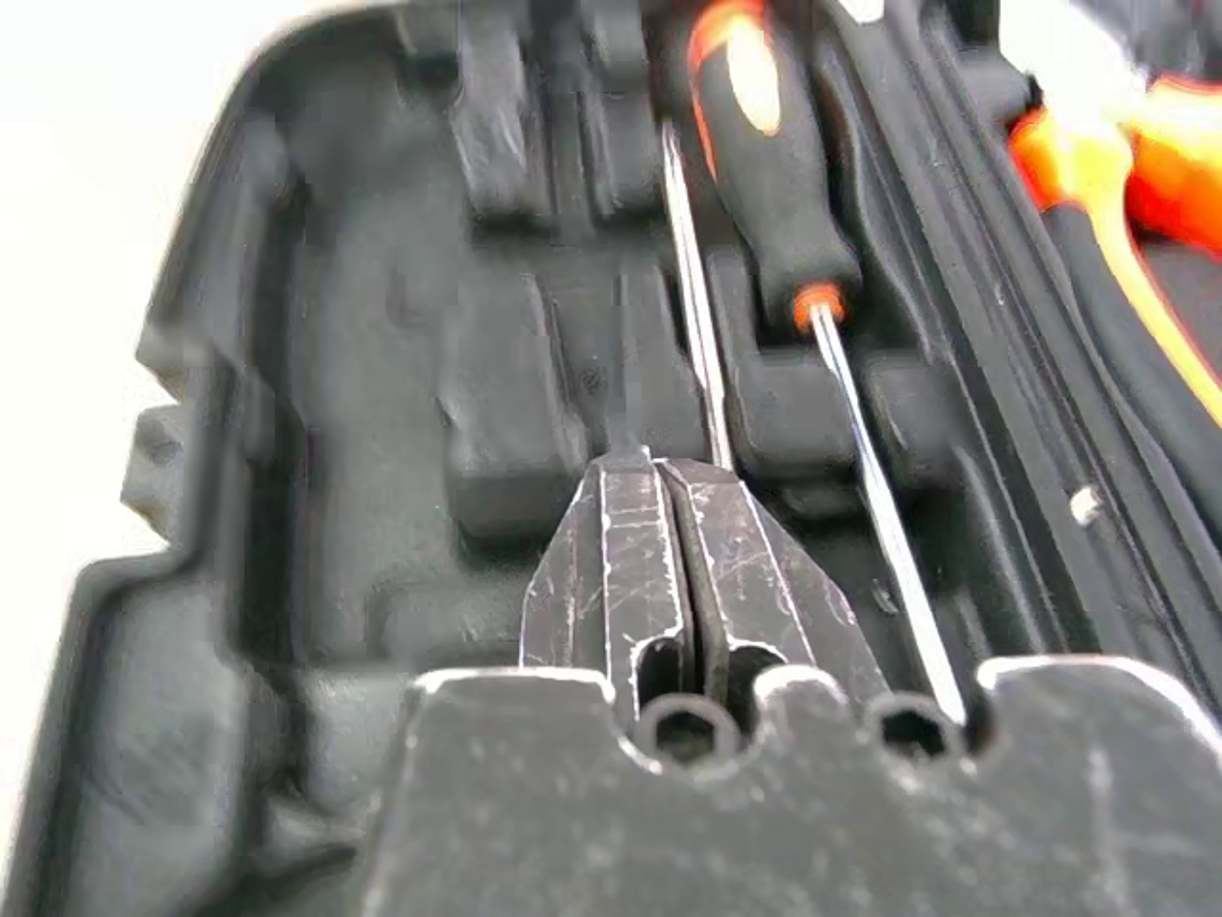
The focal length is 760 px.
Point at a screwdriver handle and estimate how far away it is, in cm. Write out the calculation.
Pixel: (757, 125)
Endpoints: (715, 179), (824, 149)
Apparent size = √((824 - 715)² + (179 - 149)²) = 113 px
Real size ≈ 2.2 cm
Distance = focal length · real size / apparent size = 760 · 2.2 / 113 = 14.8 cm
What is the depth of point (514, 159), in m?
0.159
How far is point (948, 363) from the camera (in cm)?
12.5
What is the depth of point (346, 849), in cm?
9.9
